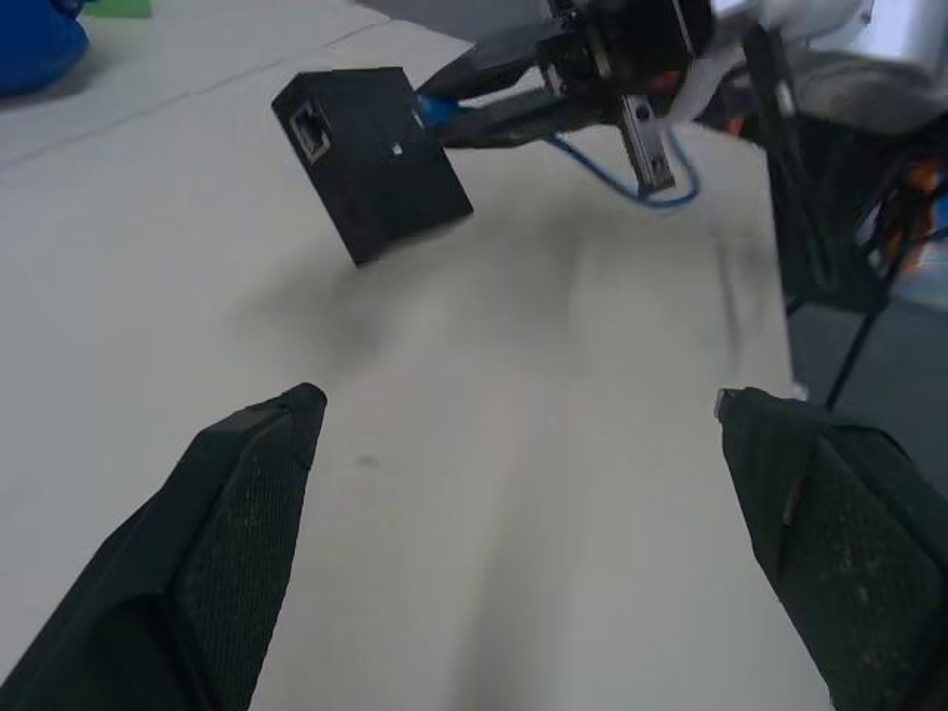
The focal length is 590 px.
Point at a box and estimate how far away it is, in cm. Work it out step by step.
Position in the image: (372, 165)
Endpoints: (329, 71), (411, 236)
Apparent size = sqrt((411 - 329)^2 + (236 - 71)^2) = 184 px
Actual size ≈ 5.8 cm
Distance = focal length * actual size / apparent size = 590 * 5.8 / 184 = 18.6 cm
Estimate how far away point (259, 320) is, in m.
0.228
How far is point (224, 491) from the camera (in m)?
0.067
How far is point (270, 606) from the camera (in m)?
0.078
